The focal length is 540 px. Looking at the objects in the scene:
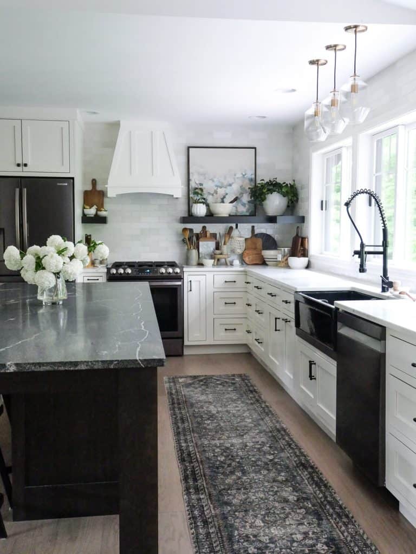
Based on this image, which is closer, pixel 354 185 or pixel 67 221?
pixel 354 185

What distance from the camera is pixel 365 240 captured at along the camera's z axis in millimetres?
4594

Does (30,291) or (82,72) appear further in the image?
(82,72)

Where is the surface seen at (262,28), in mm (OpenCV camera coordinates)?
(328, -1495, 3230)

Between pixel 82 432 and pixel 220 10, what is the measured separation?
2408 millimetres

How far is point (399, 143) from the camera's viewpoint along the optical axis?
4.00 meters

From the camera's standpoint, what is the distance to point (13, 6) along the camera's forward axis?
2951 mm

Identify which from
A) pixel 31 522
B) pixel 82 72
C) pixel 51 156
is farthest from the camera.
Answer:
pixel 51 156

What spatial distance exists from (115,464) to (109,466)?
0.03 meters

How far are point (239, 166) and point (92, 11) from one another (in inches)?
136

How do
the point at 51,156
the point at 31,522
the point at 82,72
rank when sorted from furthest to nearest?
the point at 51,156, the point at 82,72, the point at 31,522

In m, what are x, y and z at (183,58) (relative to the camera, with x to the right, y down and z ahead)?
(-0.17, -1.55, 3.80)

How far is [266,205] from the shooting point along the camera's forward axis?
20.0ft

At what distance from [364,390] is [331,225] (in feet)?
10.1

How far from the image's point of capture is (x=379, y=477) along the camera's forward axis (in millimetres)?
2551

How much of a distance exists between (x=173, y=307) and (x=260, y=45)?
2.92m

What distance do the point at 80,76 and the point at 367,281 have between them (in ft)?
9.30

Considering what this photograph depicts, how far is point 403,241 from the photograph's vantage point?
4023 mm

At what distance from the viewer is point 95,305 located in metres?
2.94

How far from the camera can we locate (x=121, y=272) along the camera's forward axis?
558 cm

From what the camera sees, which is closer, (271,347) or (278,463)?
(278,463)

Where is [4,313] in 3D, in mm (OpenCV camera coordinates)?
(-1014, 182, 2676)

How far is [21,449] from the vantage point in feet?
7.82
